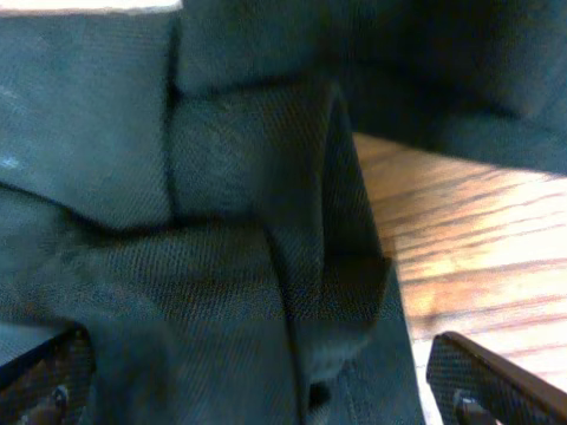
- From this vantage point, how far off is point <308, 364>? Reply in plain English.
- Its depth is about 88 mm.
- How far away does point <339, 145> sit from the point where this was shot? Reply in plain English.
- Close to 81 mm.
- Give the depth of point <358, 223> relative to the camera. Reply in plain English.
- It's roughly 88 mm from the lens.
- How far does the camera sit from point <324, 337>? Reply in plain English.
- Approximately 85 mm.
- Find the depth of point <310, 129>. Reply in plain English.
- I'd say 75 mm.
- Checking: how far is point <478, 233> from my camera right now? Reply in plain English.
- I'd say 92 mm.
